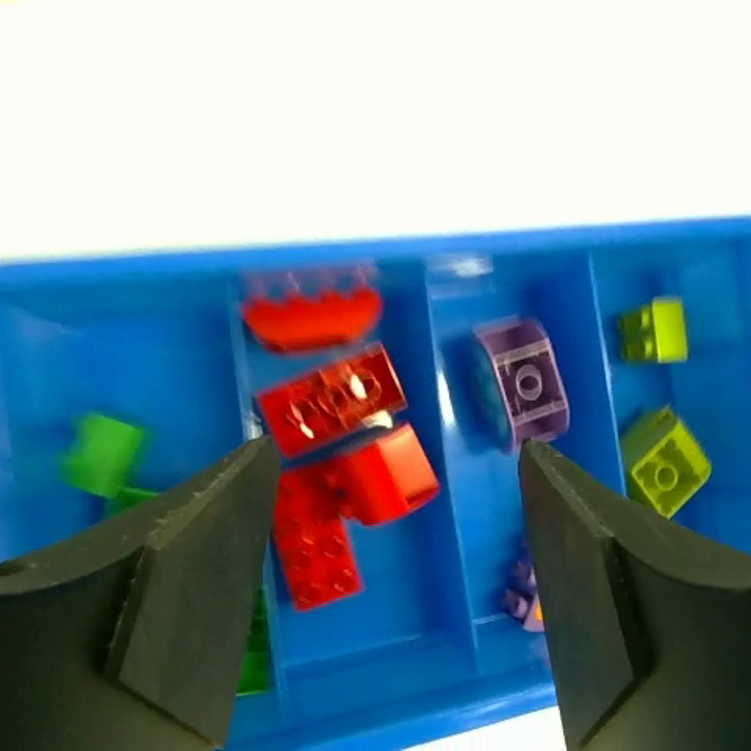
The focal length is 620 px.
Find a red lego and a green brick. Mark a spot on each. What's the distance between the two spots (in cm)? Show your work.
Red lego: pixel (318, 407), depth ≈ 28.7 cm
Green brick: pixel (665, 462), depth ≈ 31.5 cm
Gap in the image plane ≈ 17.7 cm
Depth gap = 31.5 - 28.7 = 2.8 cm
Straight-line distance = √(gap in the image plane² + depth gap²) = √(17.7² + 2.8²) = 17.9 cm
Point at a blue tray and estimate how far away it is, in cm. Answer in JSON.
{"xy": [138, 340], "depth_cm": 29.1}
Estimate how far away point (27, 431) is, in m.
0.228
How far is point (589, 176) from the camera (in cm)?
36.6
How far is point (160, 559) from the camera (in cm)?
8.5
